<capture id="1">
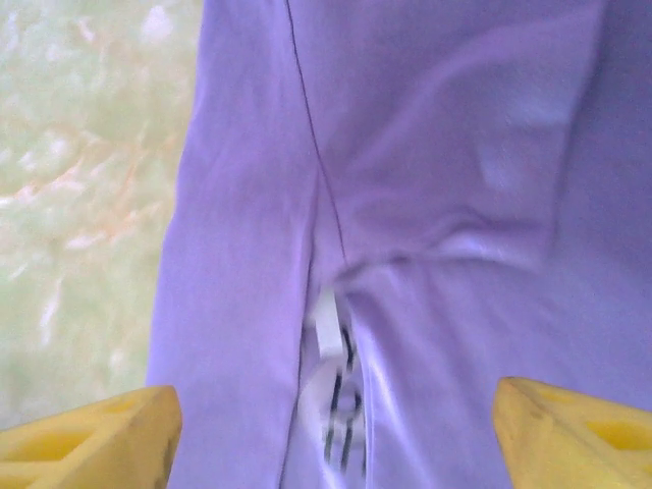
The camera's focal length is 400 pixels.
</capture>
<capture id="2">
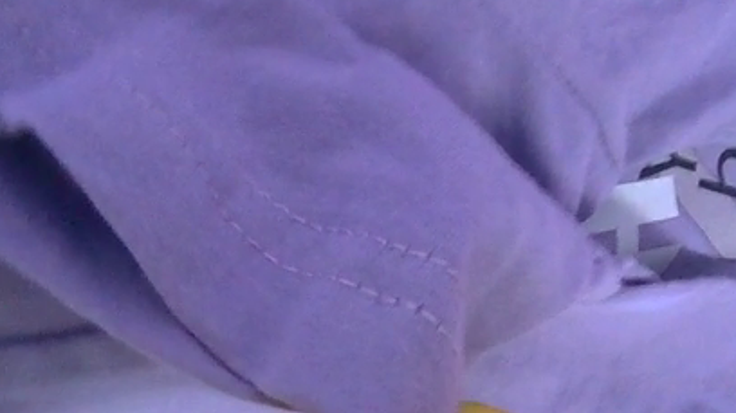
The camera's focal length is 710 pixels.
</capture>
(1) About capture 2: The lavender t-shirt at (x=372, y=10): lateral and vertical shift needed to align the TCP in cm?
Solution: 0.9cm left / 3.5cm up
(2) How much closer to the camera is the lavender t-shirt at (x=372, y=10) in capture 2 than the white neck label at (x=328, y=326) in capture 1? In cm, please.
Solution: 4.8cm
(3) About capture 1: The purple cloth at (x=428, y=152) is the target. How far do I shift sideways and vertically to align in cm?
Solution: 4.0cm right / 3.8cm up
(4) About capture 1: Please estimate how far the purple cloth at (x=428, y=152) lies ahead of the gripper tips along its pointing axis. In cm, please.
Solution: 9.7cm
